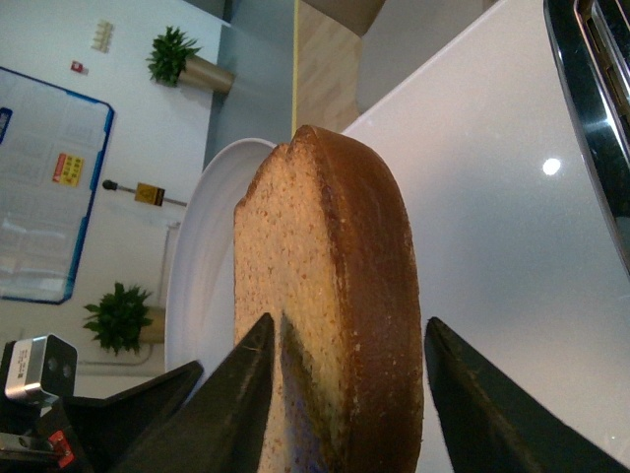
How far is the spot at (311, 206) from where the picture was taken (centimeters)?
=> 9.4 cm.
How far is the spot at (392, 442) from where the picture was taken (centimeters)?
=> 8.0 cm.
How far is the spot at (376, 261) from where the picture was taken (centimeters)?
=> 8.3 cm.
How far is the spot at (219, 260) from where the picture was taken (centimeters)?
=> 29.8 cm.
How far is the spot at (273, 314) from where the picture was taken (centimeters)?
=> 11.8 cm.
